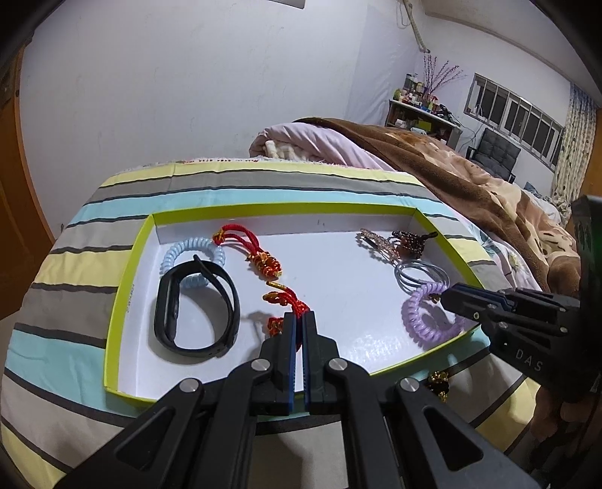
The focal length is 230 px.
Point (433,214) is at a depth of 30.1 cm.
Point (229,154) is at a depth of 120.2 cm.
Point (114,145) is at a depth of 73.4 cm.
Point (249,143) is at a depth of 124.1 cm.
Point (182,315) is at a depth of 14.1 cm.
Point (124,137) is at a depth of 74.6 cm.
